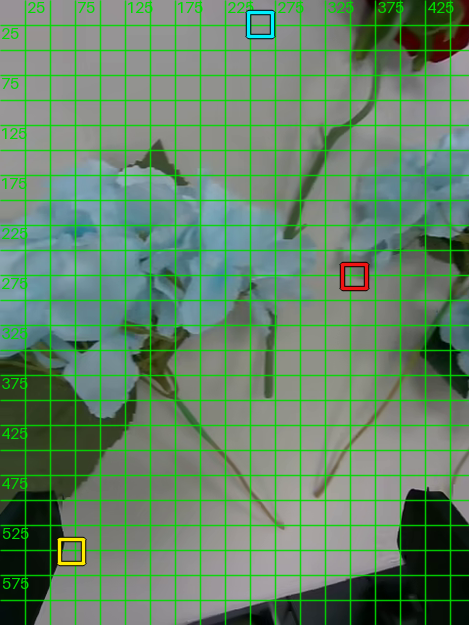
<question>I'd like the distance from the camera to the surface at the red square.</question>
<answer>284 millimetres</answer>
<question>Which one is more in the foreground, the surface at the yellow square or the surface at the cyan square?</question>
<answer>the surface at the cyan square</answer>
